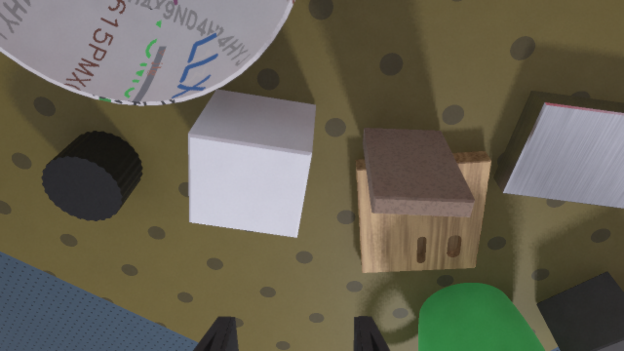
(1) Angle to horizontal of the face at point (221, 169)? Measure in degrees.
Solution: ~0 deg.
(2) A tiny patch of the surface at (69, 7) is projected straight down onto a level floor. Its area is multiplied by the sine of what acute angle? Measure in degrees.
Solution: ~40 deg.
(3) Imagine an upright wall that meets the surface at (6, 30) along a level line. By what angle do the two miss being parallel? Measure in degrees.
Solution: ~20 deg.
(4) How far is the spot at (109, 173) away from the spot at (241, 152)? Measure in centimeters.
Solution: ~8 centimetres.
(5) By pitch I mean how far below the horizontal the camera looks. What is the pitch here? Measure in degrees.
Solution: ~57 deg.
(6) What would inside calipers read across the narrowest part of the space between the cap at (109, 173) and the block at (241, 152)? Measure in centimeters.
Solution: ~4 centimetres.
